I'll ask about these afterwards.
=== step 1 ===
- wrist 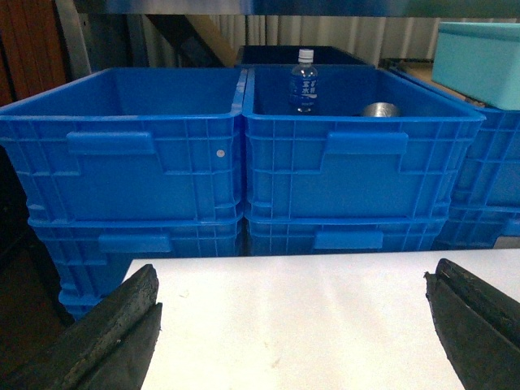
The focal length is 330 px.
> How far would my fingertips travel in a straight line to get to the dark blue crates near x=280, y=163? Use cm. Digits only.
34.8
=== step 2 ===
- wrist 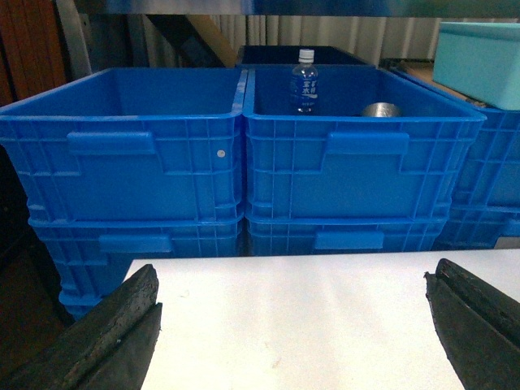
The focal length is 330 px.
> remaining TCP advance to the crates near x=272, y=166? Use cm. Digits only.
32.7
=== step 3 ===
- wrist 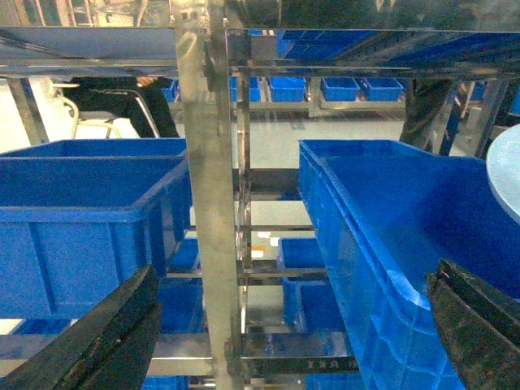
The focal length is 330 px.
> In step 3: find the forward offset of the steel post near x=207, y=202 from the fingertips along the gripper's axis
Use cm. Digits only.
18.0
